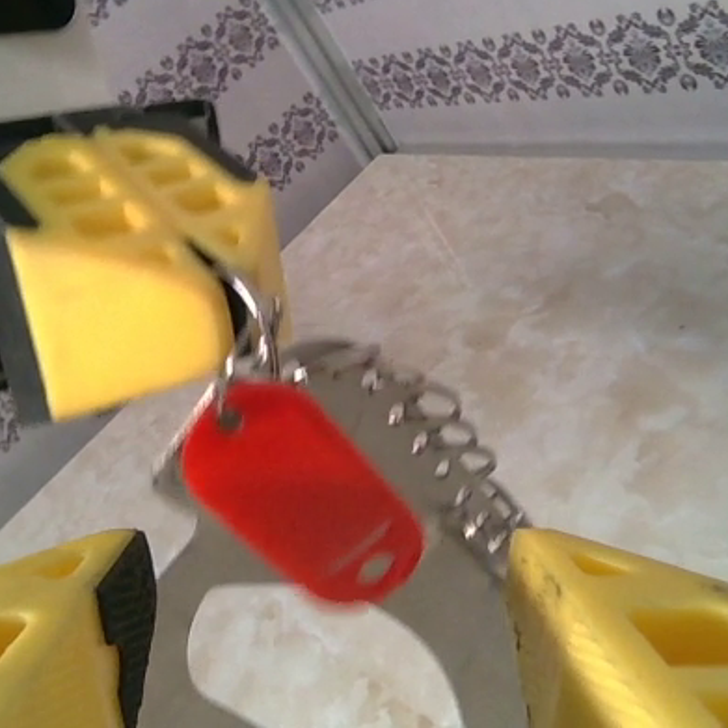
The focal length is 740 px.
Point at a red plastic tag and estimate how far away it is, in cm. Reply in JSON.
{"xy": [280, 475], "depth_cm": 11.5}
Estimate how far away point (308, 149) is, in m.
0.89
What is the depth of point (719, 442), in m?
0.37
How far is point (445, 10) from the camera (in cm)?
68.3
